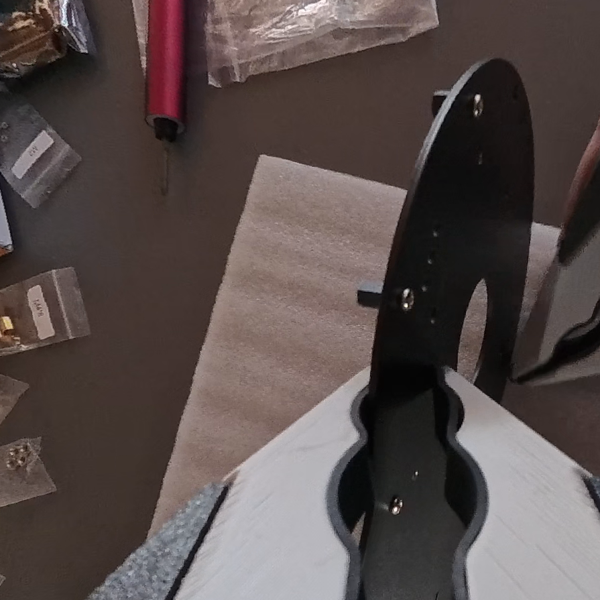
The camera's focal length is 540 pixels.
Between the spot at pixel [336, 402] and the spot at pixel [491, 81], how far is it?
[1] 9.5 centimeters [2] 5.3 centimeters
1
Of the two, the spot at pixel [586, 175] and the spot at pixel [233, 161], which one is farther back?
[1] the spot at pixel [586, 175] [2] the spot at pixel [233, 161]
2
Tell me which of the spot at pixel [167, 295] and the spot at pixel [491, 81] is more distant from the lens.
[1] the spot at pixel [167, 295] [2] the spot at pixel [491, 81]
1
